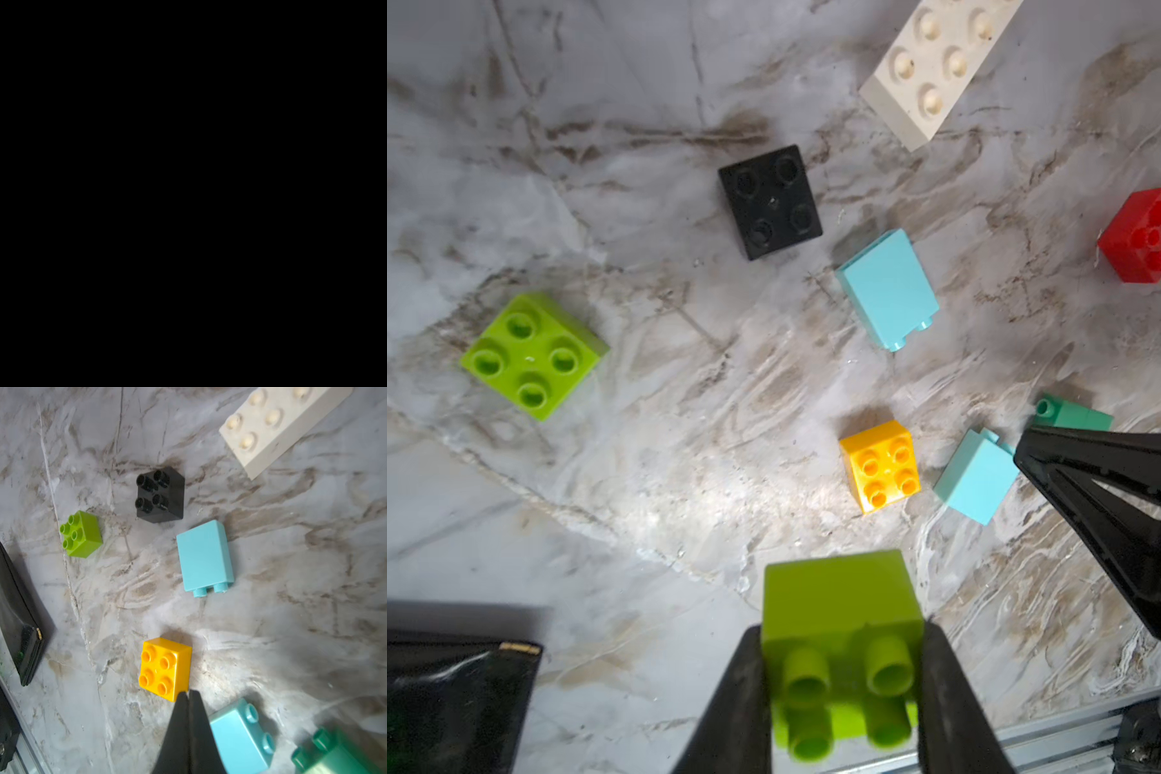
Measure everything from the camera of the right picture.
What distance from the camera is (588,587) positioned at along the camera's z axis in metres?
0.214

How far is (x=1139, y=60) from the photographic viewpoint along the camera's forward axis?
0.191m

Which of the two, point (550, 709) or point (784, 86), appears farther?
point (550, 709)

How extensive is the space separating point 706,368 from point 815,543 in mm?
103

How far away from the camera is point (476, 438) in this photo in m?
0.194

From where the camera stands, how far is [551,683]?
22.3 cm

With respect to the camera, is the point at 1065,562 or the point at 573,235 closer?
the point at 573,235

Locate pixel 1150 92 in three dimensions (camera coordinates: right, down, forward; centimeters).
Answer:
(19.0, -14.0, 19.5)

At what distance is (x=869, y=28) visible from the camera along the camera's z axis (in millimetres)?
177

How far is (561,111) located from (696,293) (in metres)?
0.072

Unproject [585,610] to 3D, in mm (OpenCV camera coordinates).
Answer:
(-86, 98, 217)

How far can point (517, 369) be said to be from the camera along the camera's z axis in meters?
0.171

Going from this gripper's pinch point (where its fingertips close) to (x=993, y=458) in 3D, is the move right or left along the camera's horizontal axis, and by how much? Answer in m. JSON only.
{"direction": "right", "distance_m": 0.101}

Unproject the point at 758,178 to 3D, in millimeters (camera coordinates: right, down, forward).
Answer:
(-4, -70, 162)

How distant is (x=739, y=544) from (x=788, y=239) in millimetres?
138

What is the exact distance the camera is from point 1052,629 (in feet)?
0.882

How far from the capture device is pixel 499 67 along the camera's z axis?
0.168 meters

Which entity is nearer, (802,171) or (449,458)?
(802,171)

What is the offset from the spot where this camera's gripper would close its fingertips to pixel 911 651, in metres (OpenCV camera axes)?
(0.011, -0.005, -0.012)

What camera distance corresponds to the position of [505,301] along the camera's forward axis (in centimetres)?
18.4

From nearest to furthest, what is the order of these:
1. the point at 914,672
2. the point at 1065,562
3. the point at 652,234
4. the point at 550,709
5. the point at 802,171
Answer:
the point at 914,672
the point at 802,171
the point at 652,234
the point at 550,709
the point at 1065,562

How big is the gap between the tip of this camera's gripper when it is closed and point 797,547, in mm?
136

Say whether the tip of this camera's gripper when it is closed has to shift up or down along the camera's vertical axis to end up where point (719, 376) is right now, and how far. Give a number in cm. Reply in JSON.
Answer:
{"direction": "up", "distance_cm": 5.7}

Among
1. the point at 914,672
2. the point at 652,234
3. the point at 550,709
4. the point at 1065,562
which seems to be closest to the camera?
the point at 914,672

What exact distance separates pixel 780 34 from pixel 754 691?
20.3cm

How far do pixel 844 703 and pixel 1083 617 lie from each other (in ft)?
0.963
